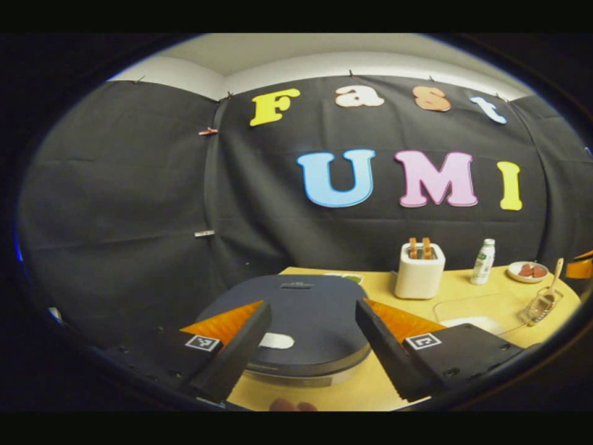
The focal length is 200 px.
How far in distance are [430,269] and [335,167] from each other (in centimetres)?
59.3

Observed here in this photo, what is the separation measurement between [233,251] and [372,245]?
74.4 cm

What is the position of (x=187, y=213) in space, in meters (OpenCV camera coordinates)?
(-0.602, -0.057, 0.966)

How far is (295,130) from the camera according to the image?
847mm

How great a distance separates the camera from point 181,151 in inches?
35.04

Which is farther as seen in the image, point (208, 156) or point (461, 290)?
point (208, 156)

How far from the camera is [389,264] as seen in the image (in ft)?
2.550

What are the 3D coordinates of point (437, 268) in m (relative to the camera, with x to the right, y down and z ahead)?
(0.375, 0.141, 0.415)

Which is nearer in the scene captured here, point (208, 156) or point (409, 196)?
point (409, 196)

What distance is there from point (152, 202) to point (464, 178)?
4.718 feet

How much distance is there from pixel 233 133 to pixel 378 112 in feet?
2.541

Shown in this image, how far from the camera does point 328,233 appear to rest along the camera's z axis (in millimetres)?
860

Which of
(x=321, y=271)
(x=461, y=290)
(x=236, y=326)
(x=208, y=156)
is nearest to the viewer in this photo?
(x=236, y=326)

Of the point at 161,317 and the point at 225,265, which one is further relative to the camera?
the point at 225,265

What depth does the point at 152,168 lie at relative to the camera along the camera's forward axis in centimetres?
75.8

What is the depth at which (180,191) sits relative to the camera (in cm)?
91.6

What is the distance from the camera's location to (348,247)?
83.7 centimetres

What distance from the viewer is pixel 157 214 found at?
31.96 inches

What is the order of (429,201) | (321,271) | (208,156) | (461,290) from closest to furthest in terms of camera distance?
(461,290) → (429,201) → (321,271) → (208,156)

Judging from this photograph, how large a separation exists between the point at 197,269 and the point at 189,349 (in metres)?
1.112

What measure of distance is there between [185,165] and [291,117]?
0.637 m

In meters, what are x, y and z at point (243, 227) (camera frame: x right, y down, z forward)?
(-0.285, 0.032, 1.034)

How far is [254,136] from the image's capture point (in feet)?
3.088
